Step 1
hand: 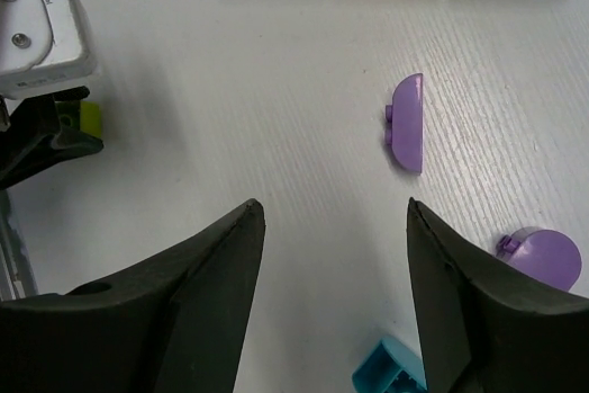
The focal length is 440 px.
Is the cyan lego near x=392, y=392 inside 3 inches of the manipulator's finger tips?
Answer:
no
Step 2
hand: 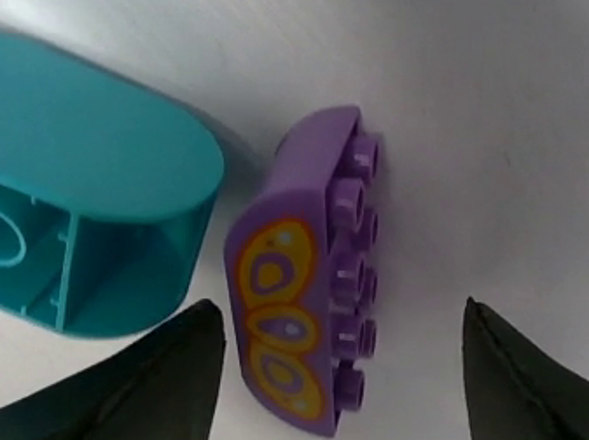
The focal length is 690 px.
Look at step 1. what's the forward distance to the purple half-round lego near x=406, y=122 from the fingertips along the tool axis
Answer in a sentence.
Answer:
The purple half-round lego near x=406, y=122 lies ahead of the gripper tips, along the gripper axis, by 4.5 inches.
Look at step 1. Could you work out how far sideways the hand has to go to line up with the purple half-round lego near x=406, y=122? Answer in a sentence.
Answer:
Measured sideways from the fingers, the position of the purple half-round lego near x=406, y=122 is 1.5 inches to the right.
